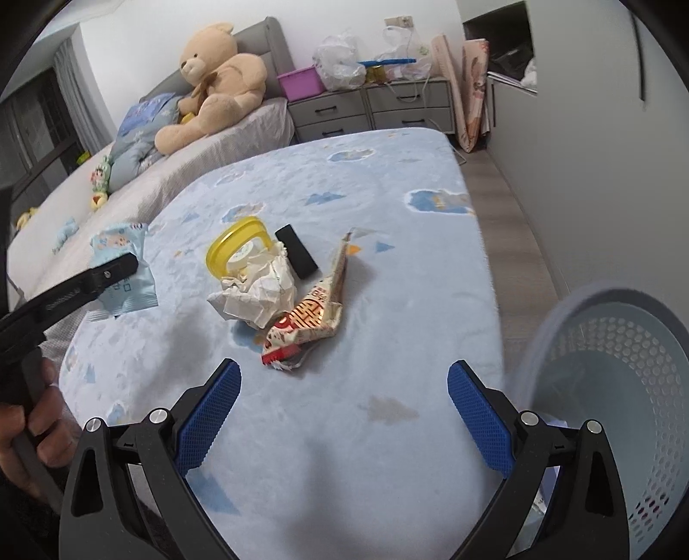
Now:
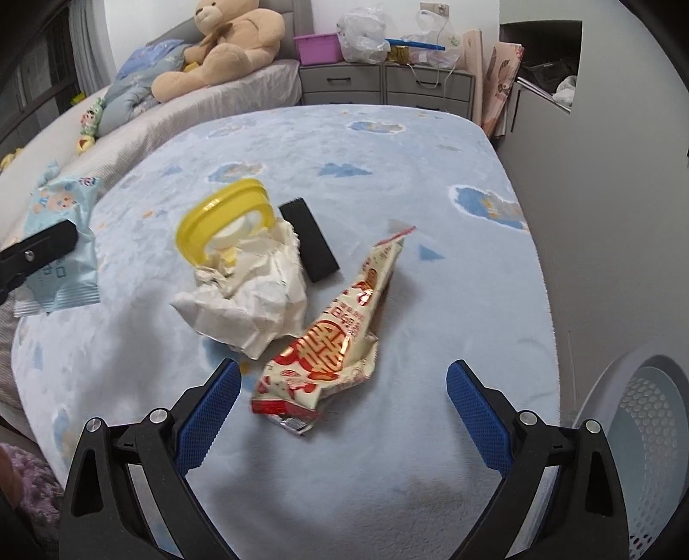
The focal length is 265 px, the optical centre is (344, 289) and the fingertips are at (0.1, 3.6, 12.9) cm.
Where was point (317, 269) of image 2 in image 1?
[301, 268]
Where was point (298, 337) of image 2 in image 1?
[290, 311]
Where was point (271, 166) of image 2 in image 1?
[269, 203]
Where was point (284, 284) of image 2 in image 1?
[278, 278]
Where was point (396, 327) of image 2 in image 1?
[357, 298]
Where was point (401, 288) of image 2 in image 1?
[361, 273]
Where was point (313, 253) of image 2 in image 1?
[298, 259]
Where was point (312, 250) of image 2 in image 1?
[297, 257]
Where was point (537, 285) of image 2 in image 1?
[473, 253]
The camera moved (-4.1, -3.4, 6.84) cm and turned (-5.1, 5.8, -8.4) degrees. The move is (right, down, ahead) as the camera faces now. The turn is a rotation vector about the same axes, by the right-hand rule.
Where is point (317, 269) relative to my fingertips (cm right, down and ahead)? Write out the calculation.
Match in image 1: (301, 268)
Lens distortion: small
With the camera's turn undone = (301, 268) rotated by (5.1, -5.8, 8.4) degrees = (278, 235)
Parallax in x = 278 - 317 = -39 px
Pixels from centre = 278 - 344 = -66 px
Depth = (focal length * move right - pixels from centre * move ahead) / parallax = (265 * (-4.1) - (-66) * 6.84) / (-39) = (-1086.5 - (-451.44)) / (-39) = -635.06 / (-39) = 16.3 cm
Right of the camera = (x - centre x) * depth / focal length = (317 - 344) * 16.3 / 265 = -1.7 cm
Down from the camera = (y - centre y) * depth / focal length = (269 - 289) * 16.3 / 265 = -1.2 cm
From the fingertips = (right, down, depth) - fingertips = (-1.7, -1.2, 16.3) - (0.1, 3.6, 12.9) = (-1.8, -4.8, 3.4) cm
Between the fingers? no
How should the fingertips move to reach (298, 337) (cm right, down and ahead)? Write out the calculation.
Match in image 1: (290, 311)
Lens distortion: small
With the camera's turn undone = (290, 311) rotated by (5.1, -5.8, 8.4) degrees = (261, 277)
Parallax in y = 277 - 337 = -60 px
Pixels from centre = 277 - 289 = -12 px
Depth = (focal length * move down - pixels from centre * move ahead) / parallax = (265 * (-3.4) - (-12) * 6.84) / (-60) = (-901 - (-82.08)) / (-60) = -818.92 / (-60) = 13.6 cm
Right of the camera ~ -2.5 cm
Down from the camera ~ 2.6 cm
From the fingertips = (right, down, depth) - fingertips = (-2.5, 2.6, 13.6) - (0.1, 3.6, 12.9) = (-2.6, -1.0, 0.7) cm
Between the fingers? maybe
